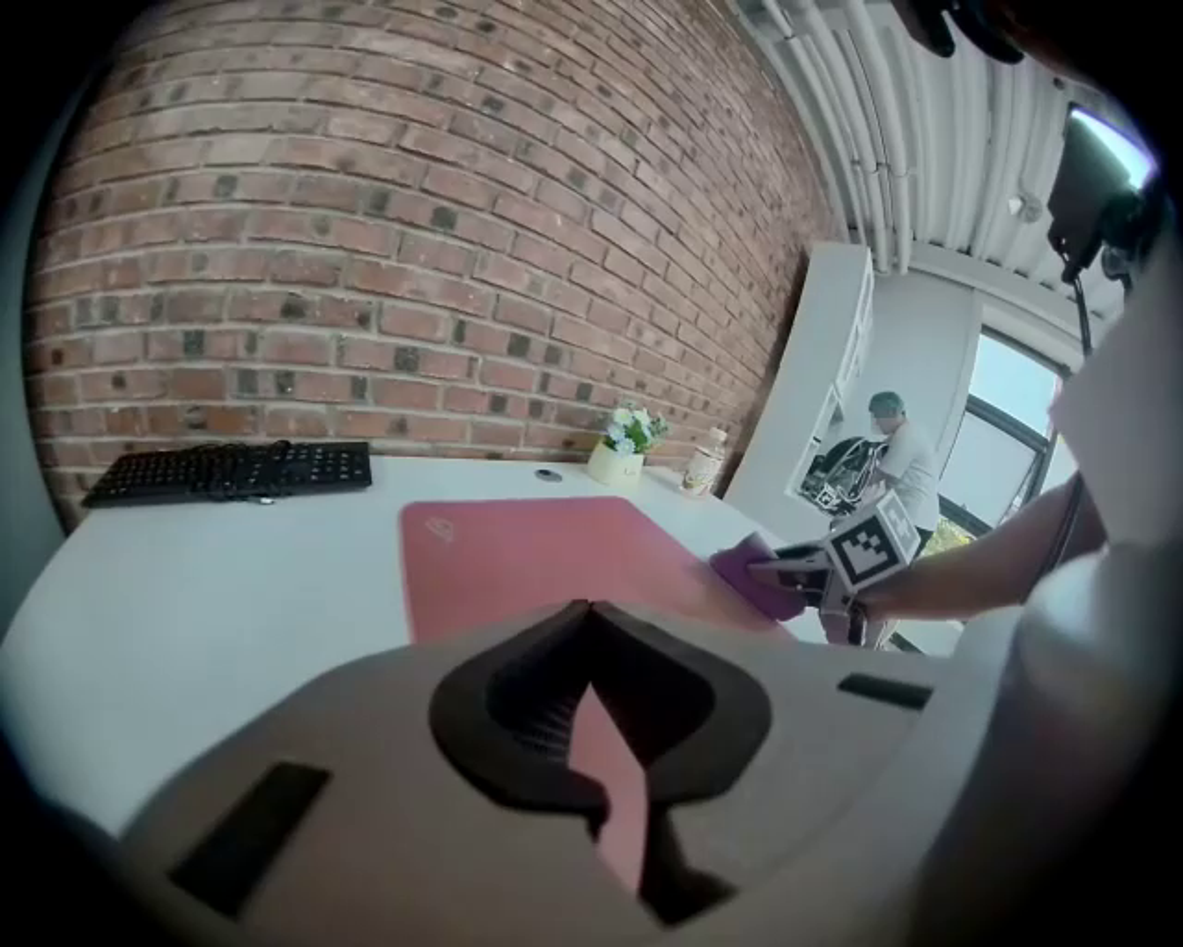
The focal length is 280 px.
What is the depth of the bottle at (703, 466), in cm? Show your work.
Real size ~ 17.3 cm
Opposite edges: (692, 494), (719, 429)
Size in the image = sqrt((719 - 692)**2 + (494 - 429)**2) = 70 px
Depth = focal length * real size / size in the image = 280 * 17.3 / 70 = 69.2 cm
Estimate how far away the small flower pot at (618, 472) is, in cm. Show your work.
Real size ~ 11.7 cm
Opposite edges: (591, 460), (640, 475)
Size in the image = sqrt((640 - 591)**2 + (475 - 460)**2) = 51 px
Depth = focal length * real size / size in the image = 280 * 11.7 / 51 = 64.2 cm
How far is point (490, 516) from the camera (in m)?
0.367
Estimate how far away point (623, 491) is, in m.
0.601
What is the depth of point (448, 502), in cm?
36.4
